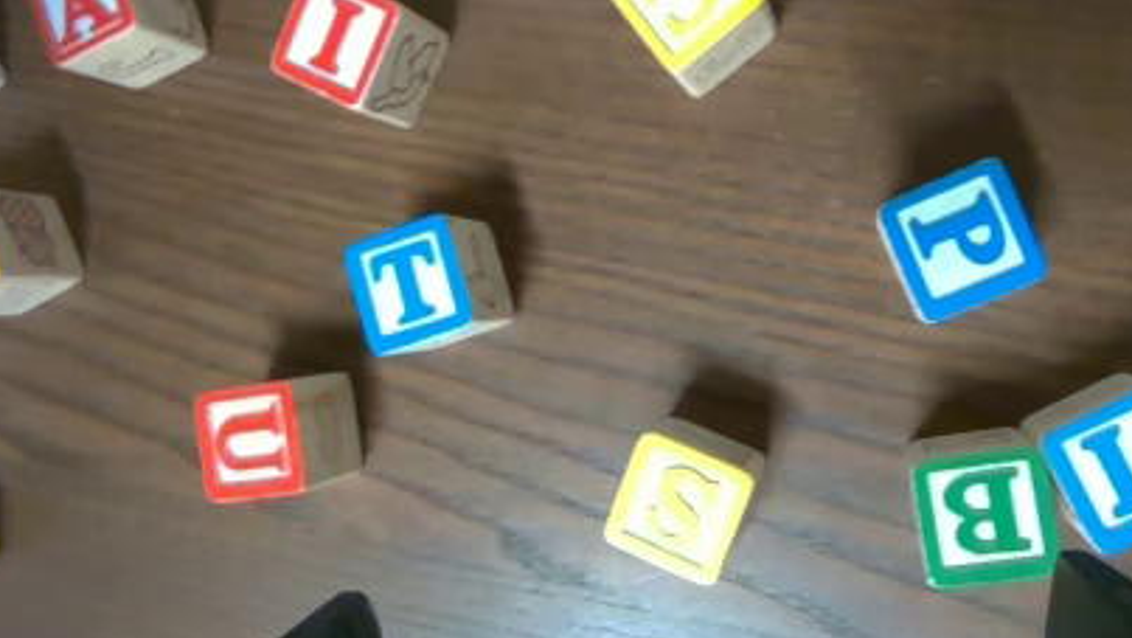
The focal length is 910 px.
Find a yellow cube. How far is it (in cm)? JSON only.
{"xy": [692, 467], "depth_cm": 22.1}
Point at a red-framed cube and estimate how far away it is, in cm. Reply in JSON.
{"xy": [363, 51], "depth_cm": 23.6}
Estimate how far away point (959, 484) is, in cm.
20.9
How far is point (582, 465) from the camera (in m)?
0.258
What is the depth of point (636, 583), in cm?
25.6
